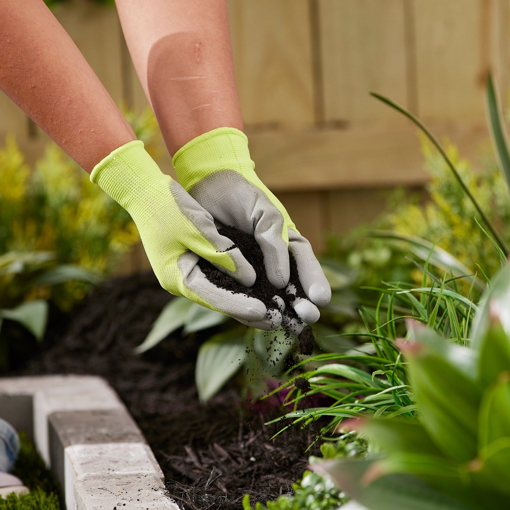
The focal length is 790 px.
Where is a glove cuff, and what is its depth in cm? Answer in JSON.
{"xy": [213, 156], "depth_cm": 80.2}
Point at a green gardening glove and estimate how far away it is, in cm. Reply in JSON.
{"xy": [252, 213], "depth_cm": 79.1}
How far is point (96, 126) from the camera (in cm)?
72.6
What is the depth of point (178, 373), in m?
1.15
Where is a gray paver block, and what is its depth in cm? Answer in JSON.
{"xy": [89, 432], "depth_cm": 84.8}
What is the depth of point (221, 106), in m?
0.81
